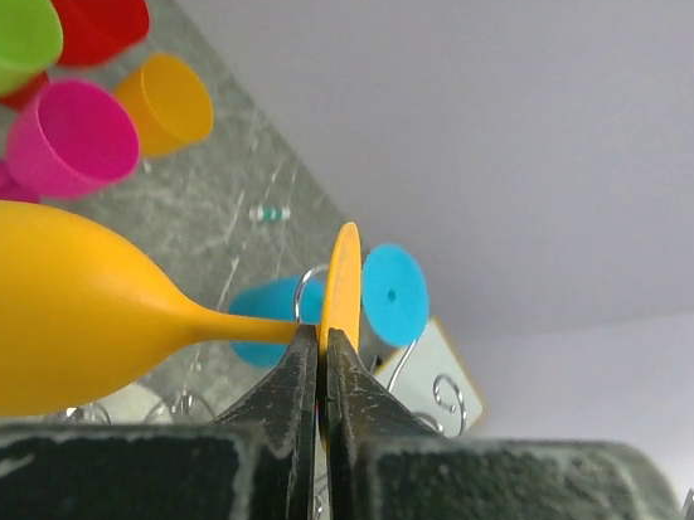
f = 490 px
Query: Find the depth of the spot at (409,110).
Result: 30.9 in.
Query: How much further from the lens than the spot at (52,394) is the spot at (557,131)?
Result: 23.5 in.
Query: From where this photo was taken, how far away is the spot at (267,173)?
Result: 32.2 in.
